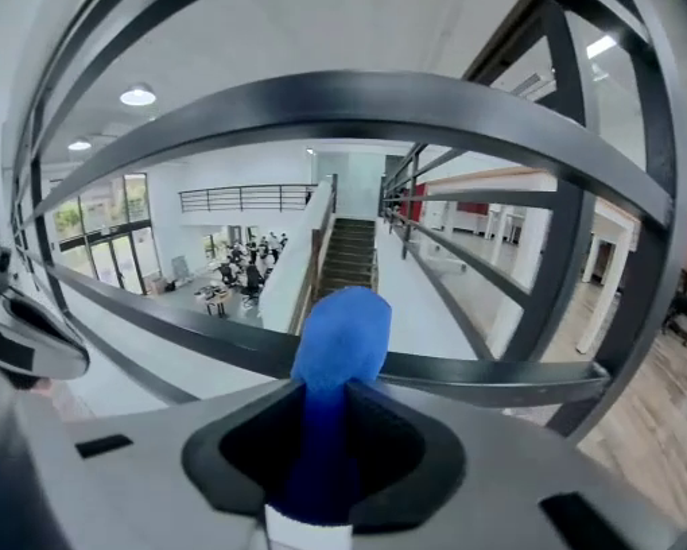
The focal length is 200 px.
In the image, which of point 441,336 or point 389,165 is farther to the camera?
point 389,165

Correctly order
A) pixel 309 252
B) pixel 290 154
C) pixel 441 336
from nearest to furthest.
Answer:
pixel 441 336 → pixel 309 252 → pixel 290 154

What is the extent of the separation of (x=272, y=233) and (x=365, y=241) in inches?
251.82

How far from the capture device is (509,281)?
36.9cm

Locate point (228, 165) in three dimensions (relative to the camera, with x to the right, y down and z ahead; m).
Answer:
(-3.999, -3.938, 6.037)

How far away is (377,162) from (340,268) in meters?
4.63

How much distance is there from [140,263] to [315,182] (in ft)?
23.85

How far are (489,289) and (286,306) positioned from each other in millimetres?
2710

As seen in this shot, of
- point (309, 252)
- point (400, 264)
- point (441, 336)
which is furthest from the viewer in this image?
point (309, 252)

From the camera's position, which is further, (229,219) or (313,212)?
(229,219)

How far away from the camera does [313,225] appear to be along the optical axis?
4.24 metres

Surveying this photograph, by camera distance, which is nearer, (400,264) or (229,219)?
(400,264)

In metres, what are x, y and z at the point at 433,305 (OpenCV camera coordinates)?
(0.440, 0.146, 0.957)

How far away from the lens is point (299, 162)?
5998 millimetres

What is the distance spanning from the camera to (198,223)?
263.18 inches

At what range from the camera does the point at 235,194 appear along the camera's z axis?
6283mm

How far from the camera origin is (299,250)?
3.55 meters

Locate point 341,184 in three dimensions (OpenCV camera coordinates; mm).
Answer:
(-40, -3399, 7252)

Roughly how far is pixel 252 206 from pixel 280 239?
12.437 feet

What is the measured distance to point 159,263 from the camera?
608.3 centimetres

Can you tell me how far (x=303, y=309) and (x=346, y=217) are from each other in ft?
10.67

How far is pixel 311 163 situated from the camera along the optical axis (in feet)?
22.07

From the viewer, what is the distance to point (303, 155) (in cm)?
590.0
